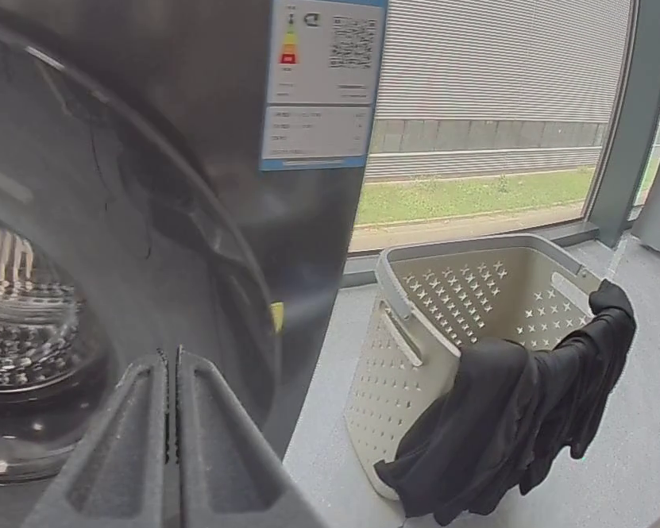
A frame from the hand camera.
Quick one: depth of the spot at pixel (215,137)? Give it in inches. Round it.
8 inches
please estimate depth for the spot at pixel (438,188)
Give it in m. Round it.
1.25 meters
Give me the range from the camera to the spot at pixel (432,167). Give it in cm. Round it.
119 centimeters
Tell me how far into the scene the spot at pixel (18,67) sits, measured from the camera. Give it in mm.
105 millimeters
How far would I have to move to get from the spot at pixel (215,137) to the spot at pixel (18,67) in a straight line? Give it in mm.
102 millimeters
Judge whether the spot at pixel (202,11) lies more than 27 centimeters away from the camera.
No
